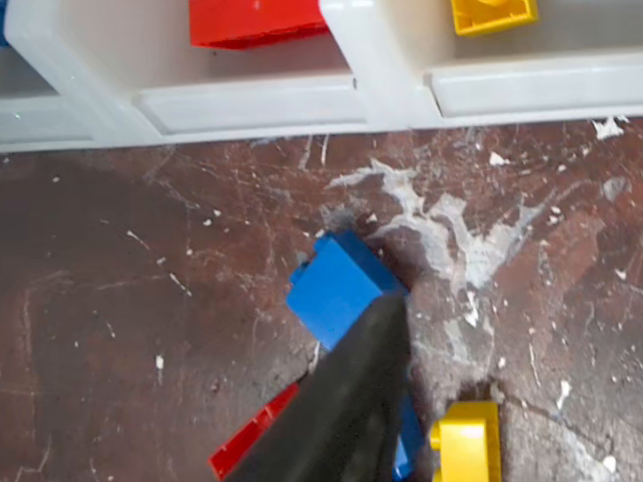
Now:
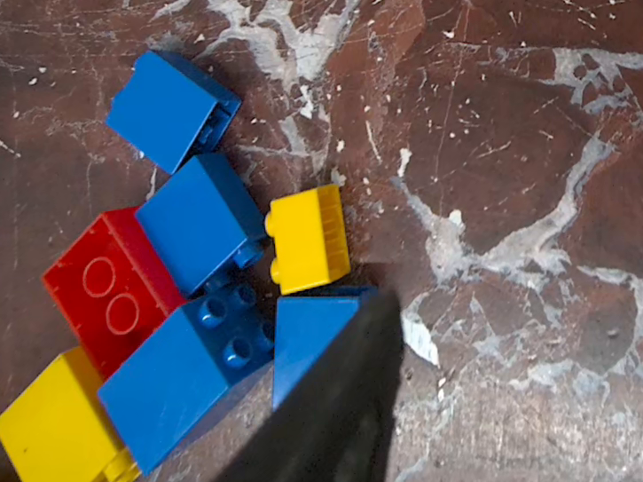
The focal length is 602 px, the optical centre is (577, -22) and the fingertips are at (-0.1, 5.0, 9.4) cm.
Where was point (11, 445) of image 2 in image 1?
out of view
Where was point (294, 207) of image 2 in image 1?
[463, 430]
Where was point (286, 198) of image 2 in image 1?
[451, 412]
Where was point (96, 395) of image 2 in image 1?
out of view
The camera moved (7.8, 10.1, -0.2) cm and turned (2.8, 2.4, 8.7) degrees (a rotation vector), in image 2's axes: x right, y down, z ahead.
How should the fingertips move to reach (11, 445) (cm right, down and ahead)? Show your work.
Same point in image 1: out of view, so can't triangulate
Depth by eye: about 20.7 cm
Right of the camera: about -19.5 cm
Down from the camera: about 15.1 cm
Offset = (right, down, depth) - fingertips = (-19.5, 15.1, 20.7) - (-0.1, 5.0, 9.4) = (-19.4, 10.1, 11.3) cm
Between the fingers? no
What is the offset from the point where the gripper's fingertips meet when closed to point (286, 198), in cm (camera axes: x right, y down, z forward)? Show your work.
Same point in image 1: (451, 412)
Lens distortion: small
Without the rotation = (451, 412) rotated by (-2.8, -2.4, -8.7) degrees = (492, 479)
Shift in y = 479 - 198 = 281 px
Pixels from centre = 479 - (-22) = 501 px
Depth = (focal length * move down - pixels from centre * move ahead) / shift = (602 * 10.1 - 501 * (-0.2)) / 281 = (6080.2 - (-100.2)) / 281 = 6180.4 / 281 = 22.0 cm
Right of the camera: about -10.6 cm
Down from the camera: about 7.5 cm
Offset = (right, down, depth) - fingertips = (-10.6, 7.5, 22.0) - (-0.1, 5.0, 9.4) = (-10.5, 2.5, 12.6) cm
Between the fingers? no
